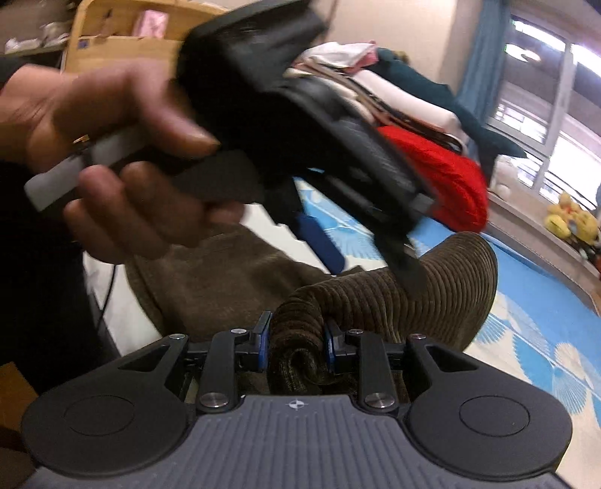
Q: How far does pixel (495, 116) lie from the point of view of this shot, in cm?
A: 165.1 cm.
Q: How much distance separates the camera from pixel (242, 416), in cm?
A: 5.2 cm.
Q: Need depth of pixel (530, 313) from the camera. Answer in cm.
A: 54.2 cm.
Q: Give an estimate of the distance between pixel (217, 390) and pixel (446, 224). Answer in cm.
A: 104.6 cm.
